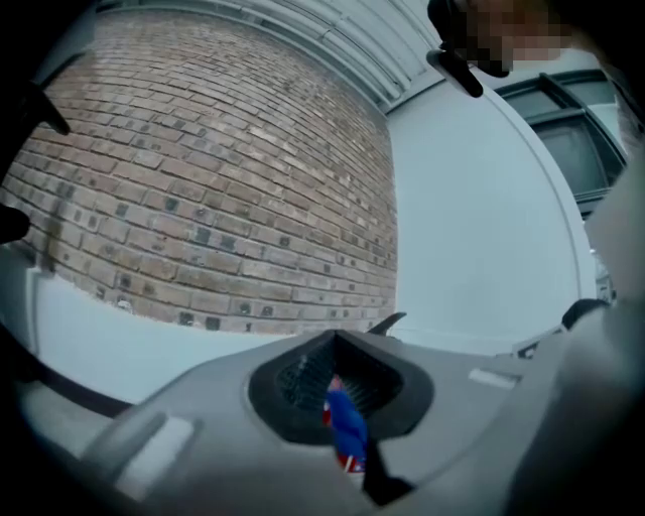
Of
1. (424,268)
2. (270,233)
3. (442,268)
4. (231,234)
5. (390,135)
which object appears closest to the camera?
(231,234)

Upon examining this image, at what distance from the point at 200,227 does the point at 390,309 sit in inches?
39.18

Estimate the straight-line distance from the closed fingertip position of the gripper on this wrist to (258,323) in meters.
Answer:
0.416

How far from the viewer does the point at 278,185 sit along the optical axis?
51.6 centimetres

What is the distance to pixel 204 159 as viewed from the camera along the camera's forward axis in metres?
0.358

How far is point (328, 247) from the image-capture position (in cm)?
62.4

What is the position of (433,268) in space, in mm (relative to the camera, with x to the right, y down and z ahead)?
(625, 75, 781)

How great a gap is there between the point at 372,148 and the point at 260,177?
930 mm

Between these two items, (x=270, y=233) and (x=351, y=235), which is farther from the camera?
(x=351, y=235)

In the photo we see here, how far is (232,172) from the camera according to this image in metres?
0.416

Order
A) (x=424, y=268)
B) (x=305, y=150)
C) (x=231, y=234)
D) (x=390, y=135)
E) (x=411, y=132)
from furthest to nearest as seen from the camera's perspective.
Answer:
(x=390, y=135) > (x=411, y=132) > (x=424, y=268) > (x=305, y=150) > (x=231, y=234)

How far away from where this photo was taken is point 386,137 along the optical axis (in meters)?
1.198

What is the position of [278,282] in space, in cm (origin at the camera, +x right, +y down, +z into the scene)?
(-15.8, 8.8, 48.3)

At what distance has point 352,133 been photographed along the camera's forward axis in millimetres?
847

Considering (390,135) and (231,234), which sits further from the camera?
(390,135)

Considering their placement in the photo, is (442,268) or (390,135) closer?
(442,268)

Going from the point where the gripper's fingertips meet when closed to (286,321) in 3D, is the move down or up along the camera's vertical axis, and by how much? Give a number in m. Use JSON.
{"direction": "down", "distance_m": 0.171}

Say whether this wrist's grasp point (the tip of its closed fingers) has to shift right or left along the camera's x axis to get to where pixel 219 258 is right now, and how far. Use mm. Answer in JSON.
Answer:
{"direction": "left", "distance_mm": 315}

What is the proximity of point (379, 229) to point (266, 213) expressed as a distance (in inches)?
25.51

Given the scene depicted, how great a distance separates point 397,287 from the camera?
3.046ft

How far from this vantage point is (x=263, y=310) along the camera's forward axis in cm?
44.2

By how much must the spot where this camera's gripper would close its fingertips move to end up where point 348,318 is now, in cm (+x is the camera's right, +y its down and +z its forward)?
(8.8, 23.0, 53.9)

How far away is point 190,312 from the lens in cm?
31.5

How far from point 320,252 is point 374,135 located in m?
1.167

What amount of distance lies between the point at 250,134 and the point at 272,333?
727 mm

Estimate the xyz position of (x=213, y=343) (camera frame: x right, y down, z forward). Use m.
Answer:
(-0.314, 0.242, 0.328)

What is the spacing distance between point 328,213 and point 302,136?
1.309 feet
